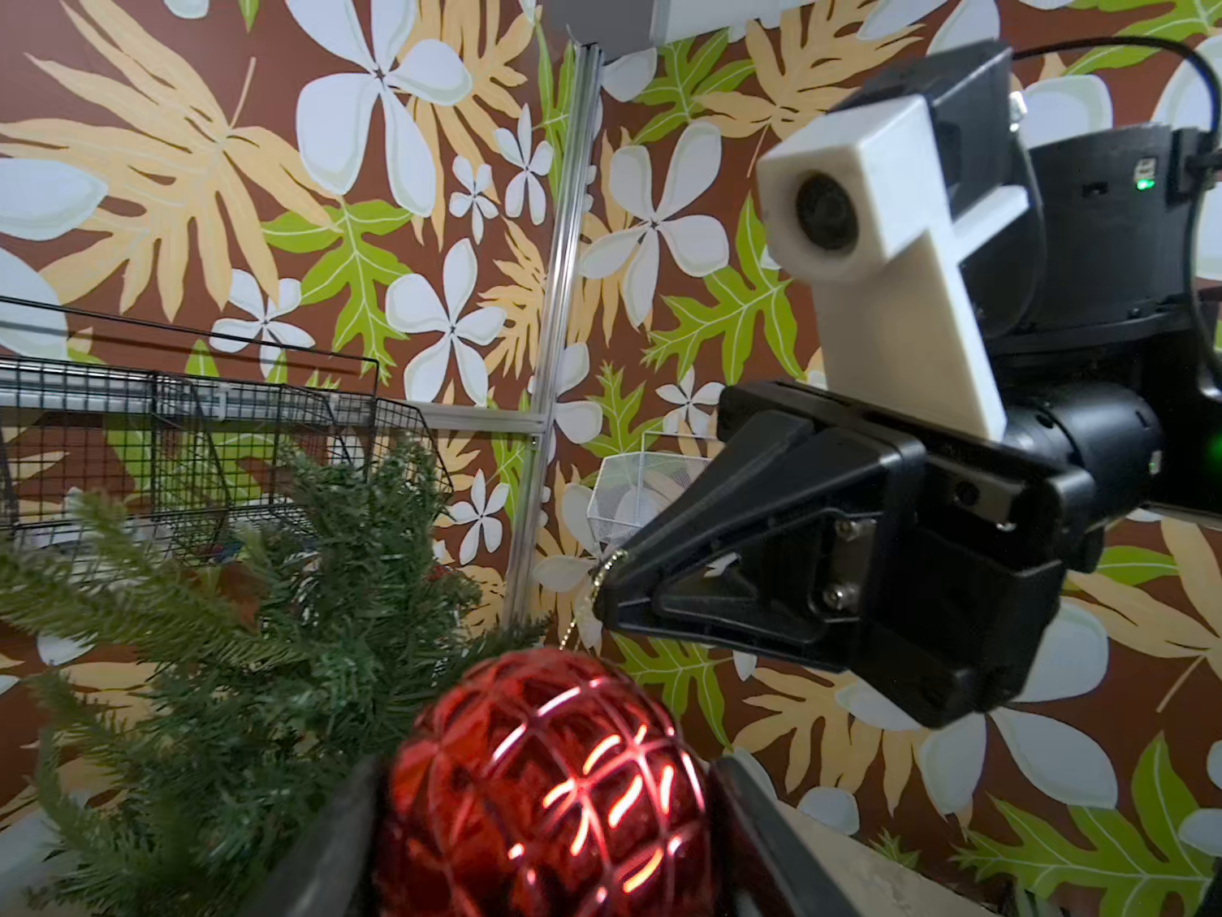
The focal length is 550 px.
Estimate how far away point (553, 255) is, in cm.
90.5
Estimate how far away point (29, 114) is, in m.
0.386
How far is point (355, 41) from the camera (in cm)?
56.1
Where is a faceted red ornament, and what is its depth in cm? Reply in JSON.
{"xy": [544, 834], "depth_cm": 6.8}
